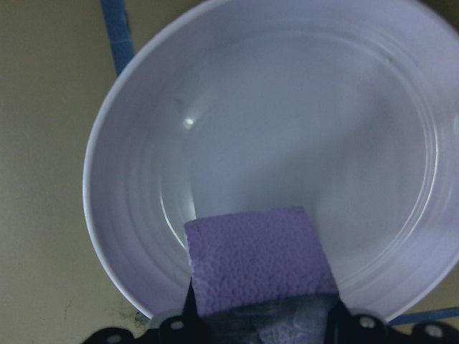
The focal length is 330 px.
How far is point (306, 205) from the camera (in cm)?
18.9
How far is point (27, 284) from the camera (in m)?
0.200
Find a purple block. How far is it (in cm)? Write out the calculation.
Pixel: (251, 258)
Endpoints: (191, 269), (321, 247)
Size in pixels = sqrt((321 - 191)^2 + (269 - 247)^2) = 132 px
True size ≈ 5.4 cm
Depth = focal length * true size / size in pixels = 330 * 5.4 / 132 = 13.5 cm
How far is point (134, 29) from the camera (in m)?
0.149
